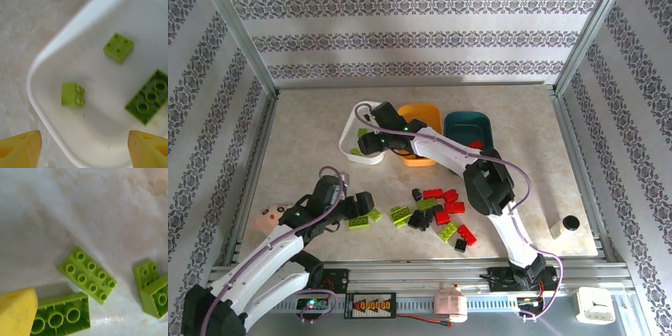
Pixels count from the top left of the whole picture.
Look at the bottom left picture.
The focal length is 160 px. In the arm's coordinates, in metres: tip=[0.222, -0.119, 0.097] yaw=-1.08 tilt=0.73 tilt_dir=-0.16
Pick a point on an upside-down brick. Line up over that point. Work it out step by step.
Upside-down brick: pixel (61, 317)
Spot straight below the gripper: (62, 278)
Error right in the image ≈ -0.006 m
Error up in the image ≈ -0.032 m
Image right, in the arm's axes = (cos(yaw), sin(yaw)) = (cos(-1.08), sin(-1.08)) = (0.471, -0.882)
Image up, in the arm's axes = (-sin(yaw), cos(yaw)) = (0.882, 0.471)
Move = error right × image right + error up × image up = -0.006 × (0.471, -0.882) + (-0.032) × (0.882, 0.471) = (-0.031, -0.010) m
Goal = tip + move = (0.222, -0.119) + (-0.031, -0.010) = (0.191, -0.129) m
Length of the move = √((-0.031)² + (-0.010)²) = 0.033 m
Lined up before moving (within 0.02 m)? 0.033 ≥ 0.02, so no
